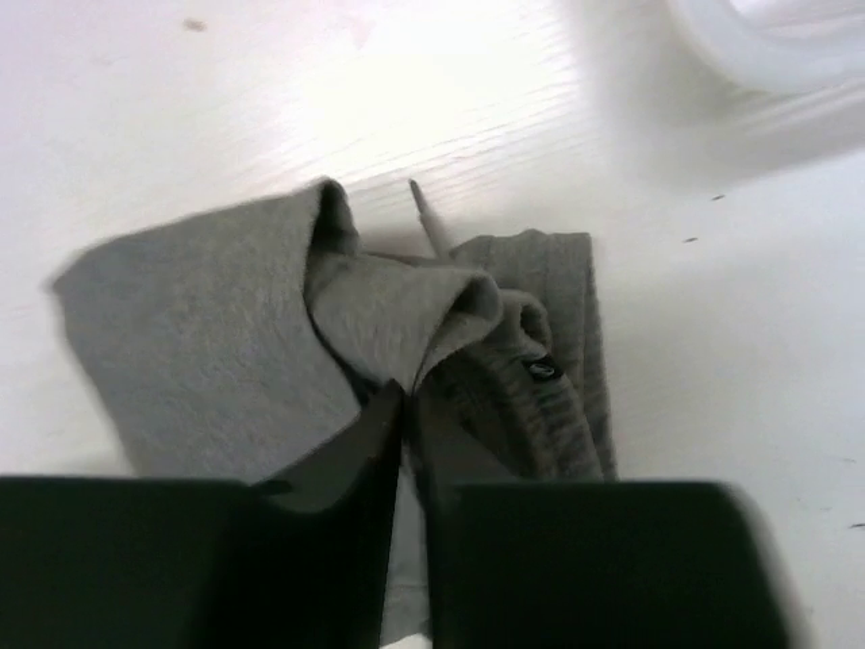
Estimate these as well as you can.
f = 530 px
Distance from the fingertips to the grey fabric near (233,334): 7.5 cm.
